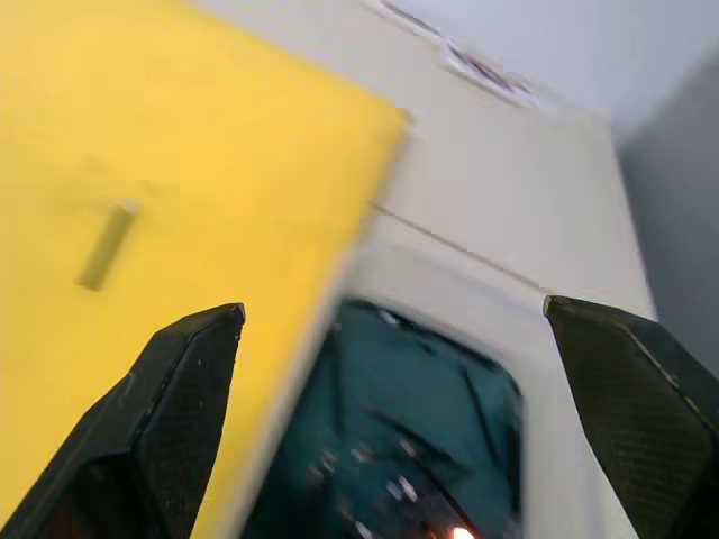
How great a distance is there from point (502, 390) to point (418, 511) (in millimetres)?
96

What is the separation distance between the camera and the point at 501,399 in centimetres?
26.5

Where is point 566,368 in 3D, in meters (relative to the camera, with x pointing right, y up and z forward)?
(0.046, -0.022, 0.097)

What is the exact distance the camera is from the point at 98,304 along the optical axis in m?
0.210

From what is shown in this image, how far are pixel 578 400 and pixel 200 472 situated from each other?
0.076 metres

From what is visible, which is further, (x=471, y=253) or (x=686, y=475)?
(x=471, y=253)

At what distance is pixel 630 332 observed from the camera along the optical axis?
7.4 centimetres

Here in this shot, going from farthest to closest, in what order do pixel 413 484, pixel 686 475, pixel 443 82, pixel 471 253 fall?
1. pixel 443 82
2. pixel 471 253
3. pixel 413 484
4. pixel 686 475

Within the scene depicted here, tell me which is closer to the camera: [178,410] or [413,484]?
[178,410]

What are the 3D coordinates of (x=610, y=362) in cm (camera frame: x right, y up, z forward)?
(4.5, -1.7, 7.9)

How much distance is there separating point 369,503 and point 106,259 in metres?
0.178

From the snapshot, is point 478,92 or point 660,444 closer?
point 660,444

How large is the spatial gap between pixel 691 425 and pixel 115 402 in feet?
0.268

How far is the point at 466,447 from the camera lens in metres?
0.237

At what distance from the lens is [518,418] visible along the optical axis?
0.861 feet

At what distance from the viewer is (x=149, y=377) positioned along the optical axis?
0.067m

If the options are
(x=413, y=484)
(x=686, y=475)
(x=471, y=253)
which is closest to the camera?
(x=686, y=475)

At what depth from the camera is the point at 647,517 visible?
0.069 m

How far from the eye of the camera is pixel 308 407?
0.216 m

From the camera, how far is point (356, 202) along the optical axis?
1.057ft

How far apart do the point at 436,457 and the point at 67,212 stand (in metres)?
0.235

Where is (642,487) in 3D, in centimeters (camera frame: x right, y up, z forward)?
(4.6, -3.6, 7.1)
